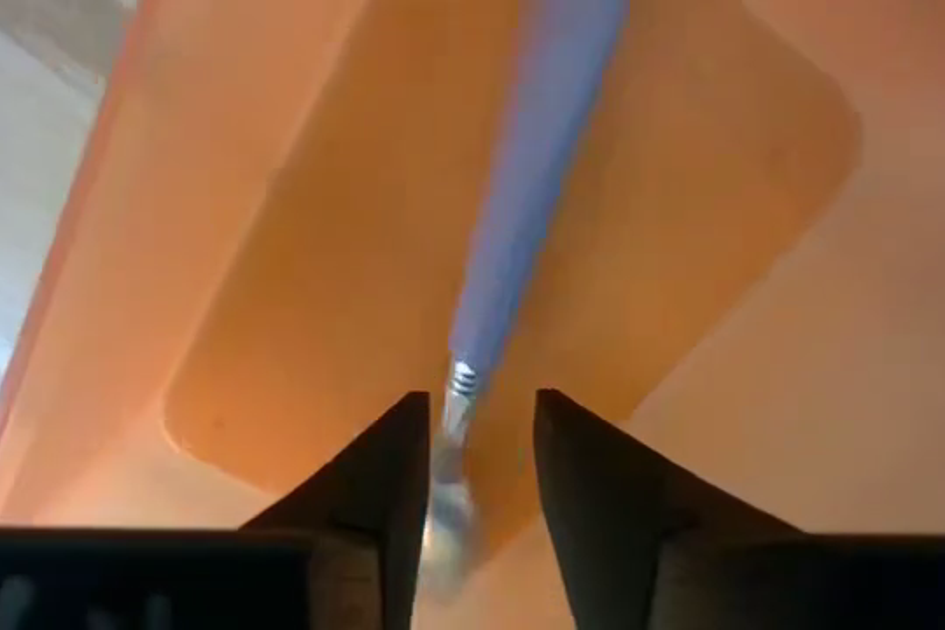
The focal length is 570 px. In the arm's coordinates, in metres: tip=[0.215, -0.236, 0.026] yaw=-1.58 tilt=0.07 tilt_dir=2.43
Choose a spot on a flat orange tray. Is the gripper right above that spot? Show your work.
Flat orange tray: pixel (714, 245)
Going straight down, the gripper lands at: (485, 342)
Error right in the image: about 0.052 m
Error up in the image: about 0.025 m
Image right, in the arm's axes = (cos(yaw), sin(yaw)) = (cos(-1.58), sin(-1.58)) = (-0.009, -1.000)
Image up, in the arm's axes = (-sin(yaw), cos(yaw)) = (1.000, -0.009)
Move = error right * image right + error up * image up = 0.052 * (-0.009, -1.000) + 0.025 * (1.000, -0.009) = (0.025, -0.052) m
Target = tip + move = (0.215, -0.236) + (0.025, -0.052) = (0.240, -0.288) m
Length of the move = sqrt(0.025^2 + (-0.052)^2) = 0.058 m
Lined up (within 0.02 m)? 0.058 >= 0.02, so no
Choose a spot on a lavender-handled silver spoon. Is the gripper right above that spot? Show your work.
Lavender-handled silver spoon: pixel (525, 210)
Going straight down, the gripper lands at: (485, 342)
Error right in the image: about 0.008 m
Error up in the image: about 0.033 m
Image right, in the arm's axes = (cos(yaw), sin(yaw)) = (cos(-1.58), sin(-1.58)) = (-0.009, -1.000)
Image up, in the arm's axes = (-sin(yaw), cos(yaw)) = (1.000, -0.009)
Move = error right * image right + error up * image up = 0.008 * (-0.009, -1.000) + 0.033 * (1.000, -0.009) = (0.033, -0.008) m
Target = tip + move = (0.215, -0.236) + (0.033, -0.008) = (0.248, -0.244) m
Length of the move = sqrt(0.033^2 + (-0.008)^2) = 0.034 m
Lined up (within 0.02 m)? 0.034 >= 0.02, so no
